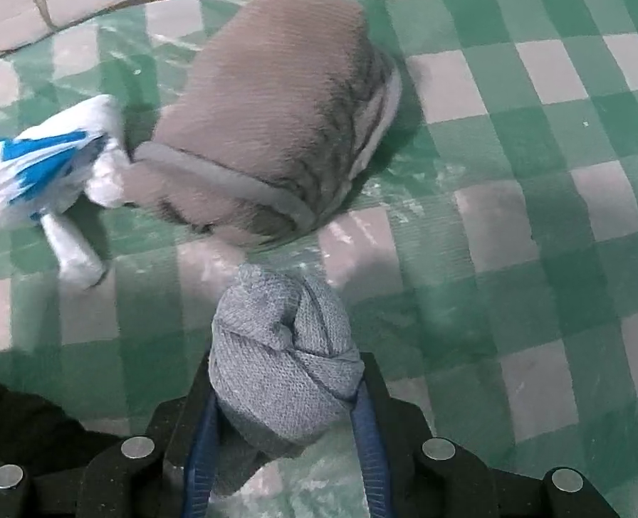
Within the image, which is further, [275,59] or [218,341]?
[275,59]

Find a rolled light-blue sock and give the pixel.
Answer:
(281,358)

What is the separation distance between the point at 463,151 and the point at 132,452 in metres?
0.167

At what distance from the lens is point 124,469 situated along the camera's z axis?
0.219ft

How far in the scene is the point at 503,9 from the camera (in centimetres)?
18.5

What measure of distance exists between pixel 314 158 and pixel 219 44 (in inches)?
1.97

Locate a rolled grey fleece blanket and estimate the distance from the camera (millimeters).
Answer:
(278, 137), 127 millimeters

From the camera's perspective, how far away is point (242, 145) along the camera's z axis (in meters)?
0.125

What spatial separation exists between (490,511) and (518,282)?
0.121 m

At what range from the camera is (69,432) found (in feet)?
0.463

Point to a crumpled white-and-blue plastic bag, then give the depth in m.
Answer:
(28, 183), 0.143 m

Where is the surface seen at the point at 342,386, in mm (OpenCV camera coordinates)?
(5, 29, 97)

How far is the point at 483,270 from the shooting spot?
0.550 feet

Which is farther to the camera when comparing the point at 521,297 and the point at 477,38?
the point at 477,38

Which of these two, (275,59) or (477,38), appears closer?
(275,59)

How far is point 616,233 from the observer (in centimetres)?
16.4

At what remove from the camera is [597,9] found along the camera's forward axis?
18.1cm

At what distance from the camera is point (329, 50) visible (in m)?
0.128

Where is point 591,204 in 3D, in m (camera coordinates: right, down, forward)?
(0.122, -0.024, 0.168)

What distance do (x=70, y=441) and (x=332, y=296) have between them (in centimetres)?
12.0
